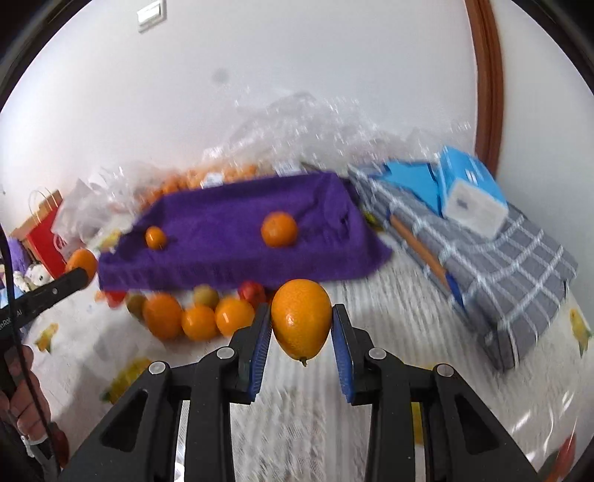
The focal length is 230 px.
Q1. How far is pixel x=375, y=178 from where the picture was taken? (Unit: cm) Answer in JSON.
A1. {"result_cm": 28.2}

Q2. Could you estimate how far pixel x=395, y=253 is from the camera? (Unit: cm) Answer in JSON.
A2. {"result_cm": 24.3}

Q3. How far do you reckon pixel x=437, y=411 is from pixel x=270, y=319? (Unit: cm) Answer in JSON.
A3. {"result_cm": 8.2}

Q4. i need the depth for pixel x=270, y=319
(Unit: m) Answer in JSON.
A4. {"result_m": 0.105}

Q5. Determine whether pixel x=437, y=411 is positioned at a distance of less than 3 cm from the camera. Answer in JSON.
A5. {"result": false}

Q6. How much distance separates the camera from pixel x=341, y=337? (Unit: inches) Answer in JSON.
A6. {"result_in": 3.5}

